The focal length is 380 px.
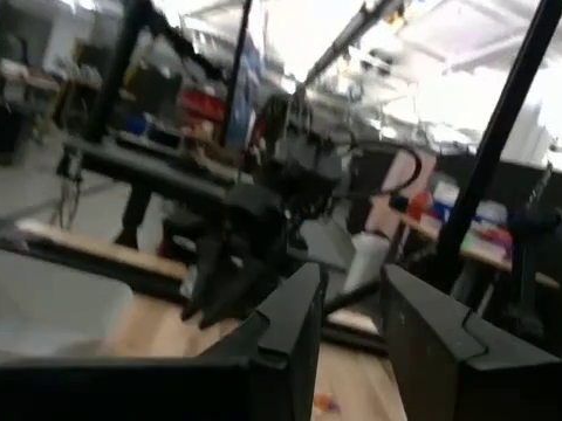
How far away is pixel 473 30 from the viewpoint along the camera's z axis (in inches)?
151.45

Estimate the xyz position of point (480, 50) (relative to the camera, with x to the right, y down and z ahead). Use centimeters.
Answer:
(227.2, -182.3, 411.4)

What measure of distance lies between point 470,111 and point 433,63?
74.9 cm

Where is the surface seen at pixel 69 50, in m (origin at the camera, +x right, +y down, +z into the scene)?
(-2.287, -1.739, 4.347)

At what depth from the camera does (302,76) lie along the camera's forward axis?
14.771 feet

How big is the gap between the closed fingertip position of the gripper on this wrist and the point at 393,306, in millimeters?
20

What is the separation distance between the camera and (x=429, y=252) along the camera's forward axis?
68.7 centimetres

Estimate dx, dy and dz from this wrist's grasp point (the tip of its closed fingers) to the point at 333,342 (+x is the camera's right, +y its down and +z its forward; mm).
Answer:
(79, 231, 605)

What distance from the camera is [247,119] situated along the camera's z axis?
1.21 meters

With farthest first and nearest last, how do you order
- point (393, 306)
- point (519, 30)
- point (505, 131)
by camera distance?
1. point (519, 30)
2. point (505, 131)
3. point (393, 306)

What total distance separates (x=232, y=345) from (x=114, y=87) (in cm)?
106.4

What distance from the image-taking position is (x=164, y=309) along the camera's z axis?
0.63 meters

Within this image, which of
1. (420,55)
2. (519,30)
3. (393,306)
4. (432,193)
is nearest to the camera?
(393,306)

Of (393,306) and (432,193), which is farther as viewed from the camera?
(432,193)

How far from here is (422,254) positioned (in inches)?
27.31

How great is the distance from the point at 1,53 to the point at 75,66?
2.360 feet

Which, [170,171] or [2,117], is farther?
[2,117]

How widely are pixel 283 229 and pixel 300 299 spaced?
0.32 meters

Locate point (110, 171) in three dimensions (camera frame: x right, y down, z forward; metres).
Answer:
(-0.421, -0.097, 0.986)

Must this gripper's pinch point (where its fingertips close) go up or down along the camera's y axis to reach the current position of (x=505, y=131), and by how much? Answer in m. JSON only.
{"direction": "up", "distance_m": 0.162}

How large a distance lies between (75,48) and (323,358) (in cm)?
479.7

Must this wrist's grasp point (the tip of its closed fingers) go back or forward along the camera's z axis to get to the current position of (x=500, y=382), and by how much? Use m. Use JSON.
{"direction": "back", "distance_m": 0.061}

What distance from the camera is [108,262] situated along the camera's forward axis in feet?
2.31

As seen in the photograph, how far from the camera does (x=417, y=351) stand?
0.07 m

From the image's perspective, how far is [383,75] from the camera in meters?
4.70

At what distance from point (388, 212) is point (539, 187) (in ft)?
3.81

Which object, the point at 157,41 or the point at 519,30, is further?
the point at 519,30
